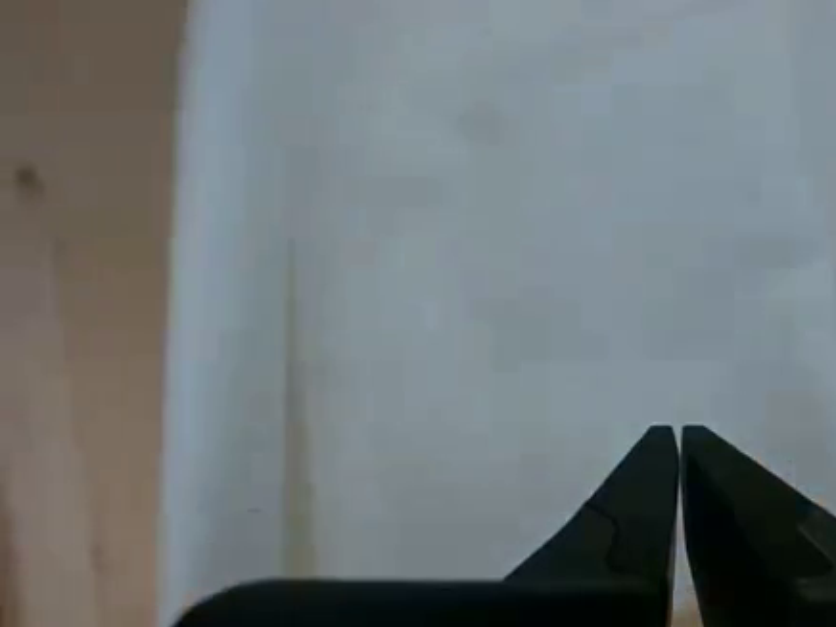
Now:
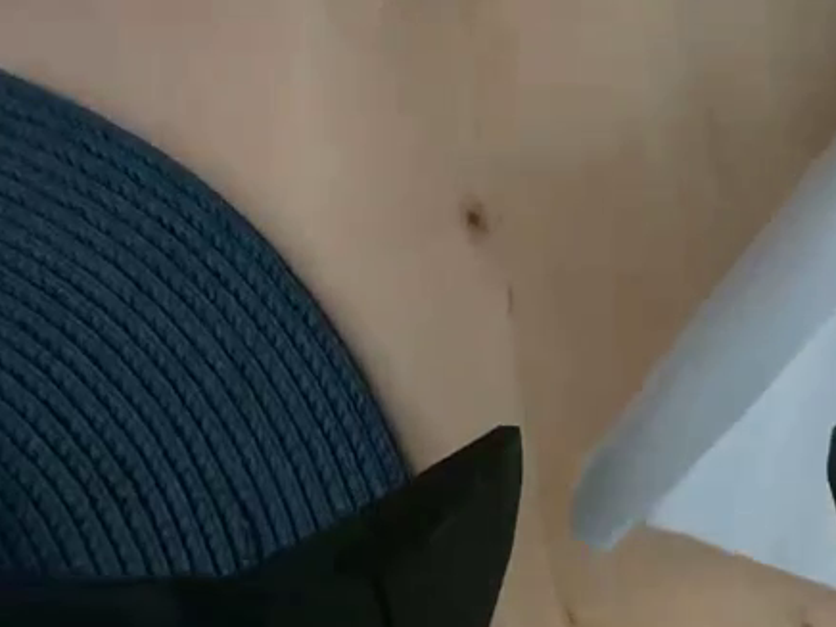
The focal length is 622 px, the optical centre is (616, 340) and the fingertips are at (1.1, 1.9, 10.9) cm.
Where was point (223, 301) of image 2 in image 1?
out of view
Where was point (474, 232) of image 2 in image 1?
[27, 193]
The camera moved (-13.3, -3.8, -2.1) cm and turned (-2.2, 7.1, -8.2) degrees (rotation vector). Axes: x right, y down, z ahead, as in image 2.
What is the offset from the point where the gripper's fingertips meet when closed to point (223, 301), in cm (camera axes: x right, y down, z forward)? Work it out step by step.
Same point in image 1: out of view, so can't triangulate
Depth by eye ≈ 15.3 cm
Right of the camera = (x - centre x) * depth / focal length = (223 - 616) * 15.3 / 622 = -9.7 cm
Down from the camera = (y - centre y) * depth / focal length = (301 - 340) * 15.3 / 622 = -1.0 cm
From the fingertips = (right, down, depth) - fingertips = (-9.7, -1.0, 15.3) - (1.1, 1.9, 10.9) = (-10.8, -2.9, 4.4) cm
Between the fingers? no
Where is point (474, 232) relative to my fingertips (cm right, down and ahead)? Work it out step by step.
Same point in image 1: (27, 193)
Lens distortion: small
With the camera's turn undone = (27, 193) rotated by (2.2, -7.1, 8.2) degrees = (-114, 43)
Parallax in x = -114 - 474 = -588 px
Pixels from centre = -114 - 616 = -730 px
Depth = (focal length * move right - pixels from centre * move ahead) / parallax = (622 * (-13.3) - (-730) * (-2.1)) / (-588) = (-8272.6 - 1533) / (-588) = -9805.6 / (-588) = 16.7 cm
Right of the camera = (x - centre x) * depth / focal length = (474 - 616) * 16.7 / 622 = -3.8 cm
Down from the camera = (y - centre y) * depth / focal length = (232 - 340) * 16.7 / 622 = -2.9 cm
From the fingertips = (right, down, depth) - fingertips = (-3.8, -2.9, 16.7) - (1.1, 1.9, 10.9) = (-4.9, -4.8, 5.8) cm
Between the fingers? no
